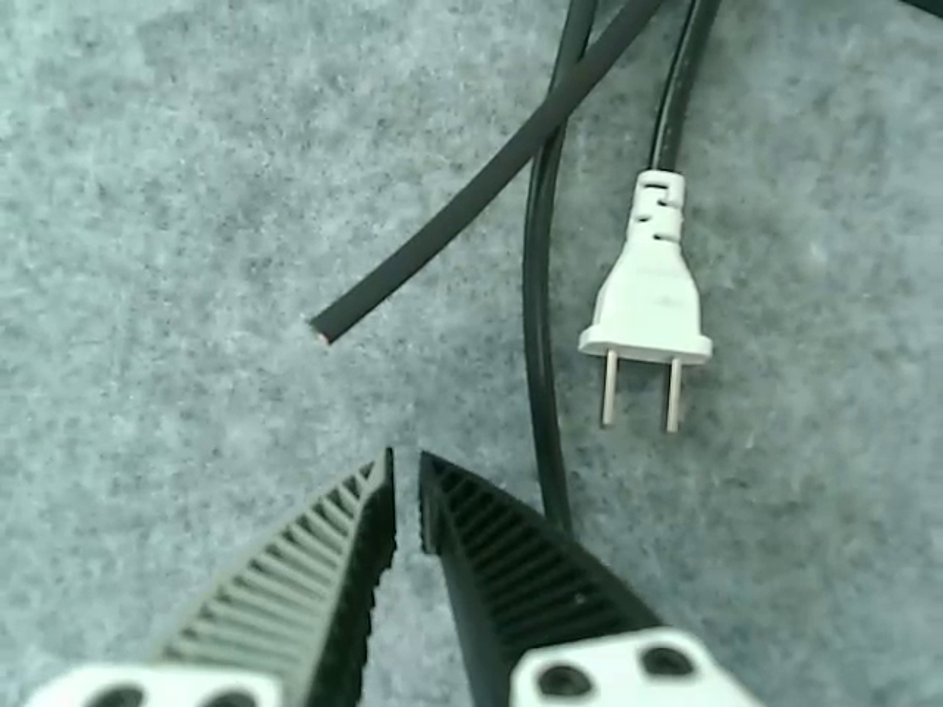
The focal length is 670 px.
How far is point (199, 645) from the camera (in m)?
0.079
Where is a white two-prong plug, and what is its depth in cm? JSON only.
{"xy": [646, 317], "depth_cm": 13.8}
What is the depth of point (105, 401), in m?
0.149
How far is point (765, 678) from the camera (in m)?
0.154
